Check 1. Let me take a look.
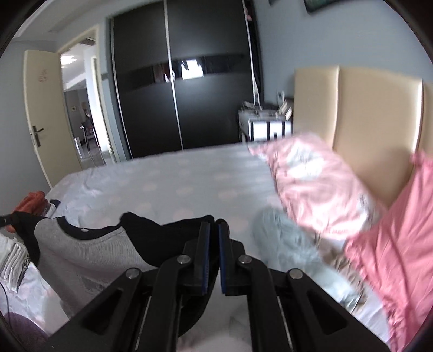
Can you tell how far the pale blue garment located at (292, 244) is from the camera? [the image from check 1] 383 mm
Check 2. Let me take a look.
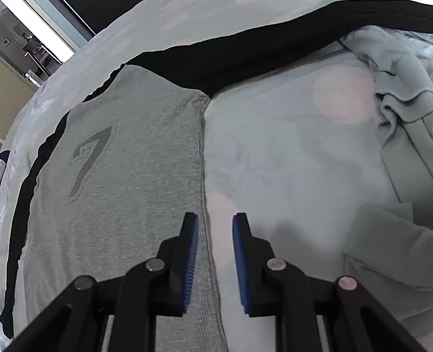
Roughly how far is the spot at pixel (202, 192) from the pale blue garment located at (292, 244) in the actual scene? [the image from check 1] 390 mm
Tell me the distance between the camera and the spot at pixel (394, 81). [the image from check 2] 135 mm
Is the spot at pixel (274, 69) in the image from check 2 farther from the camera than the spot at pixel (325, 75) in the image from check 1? nope
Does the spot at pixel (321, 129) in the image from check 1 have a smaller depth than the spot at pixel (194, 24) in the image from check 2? nope
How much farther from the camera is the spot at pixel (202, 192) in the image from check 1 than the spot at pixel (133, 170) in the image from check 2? 390 mm
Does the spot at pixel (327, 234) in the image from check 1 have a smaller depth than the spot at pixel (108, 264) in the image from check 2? nope
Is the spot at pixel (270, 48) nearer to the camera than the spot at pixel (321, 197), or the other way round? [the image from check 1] the spot at pixel (321, 197)
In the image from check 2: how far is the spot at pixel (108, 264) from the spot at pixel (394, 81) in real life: 312 mm
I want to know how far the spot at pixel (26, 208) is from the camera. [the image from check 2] 366 mm
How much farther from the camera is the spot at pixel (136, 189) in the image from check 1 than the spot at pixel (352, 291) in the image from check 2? 651 mm
